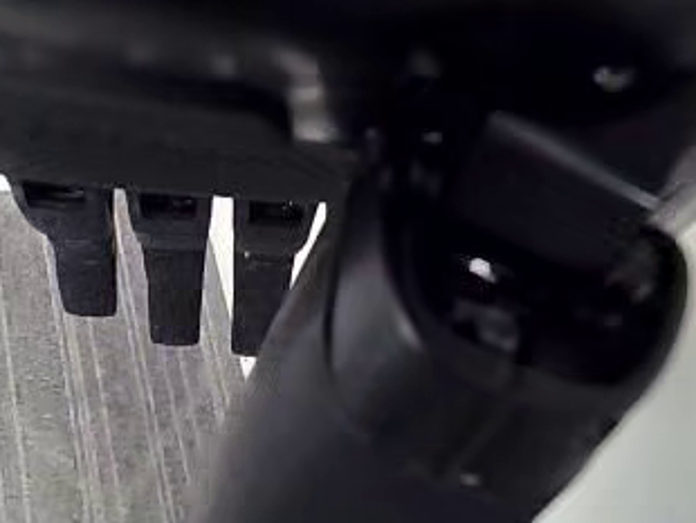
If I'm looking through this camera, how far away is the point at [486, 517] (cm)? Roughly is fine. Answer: about 6cm
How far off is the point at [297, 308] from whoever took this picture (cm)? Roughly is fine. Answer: about 6cm
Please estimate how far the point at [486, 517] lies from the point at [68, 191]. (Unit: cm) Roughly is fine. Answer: about 8cm
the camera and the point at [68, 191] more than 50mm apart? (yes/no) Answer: yes
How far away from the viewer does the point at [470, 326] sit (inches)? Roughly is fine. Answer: about 2in
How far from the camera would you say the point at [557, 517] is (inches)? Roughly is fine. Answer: about 7in
